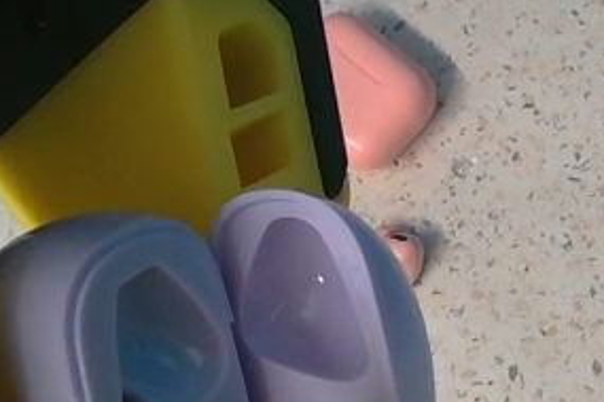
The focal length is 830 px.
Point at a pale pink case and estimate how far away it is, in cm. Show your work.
Location: (386, 94)
Edges: (374, 30), (396, 155)
Span in pixels = √((396 − 374)² + (155 − 30)²) = 127 px
Real span ≈ 4.7 cm
Distance from the camera = focal length × real span ÷ span in pixels = 830 × 4.7 ÷ 127 = 30.7 cm
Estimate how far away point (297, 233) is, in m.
0.091
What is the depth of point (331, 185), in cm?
11.6
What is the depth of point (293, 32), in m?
0.109
